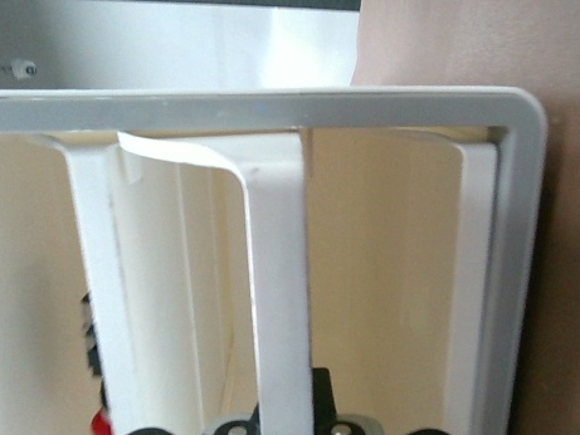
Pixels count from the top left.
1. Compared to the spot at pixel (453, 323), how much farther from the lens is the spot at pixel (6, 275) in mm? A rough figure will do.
34 millimeters
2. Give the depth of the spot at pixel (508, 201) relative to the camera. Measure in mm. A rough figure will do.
167 millimeters
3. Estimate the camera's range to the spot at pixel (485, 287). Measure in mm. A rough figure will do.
180 millimeters
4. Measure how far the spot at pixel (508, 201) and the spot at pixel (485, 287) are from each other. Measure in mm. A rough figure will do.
35 millimeters
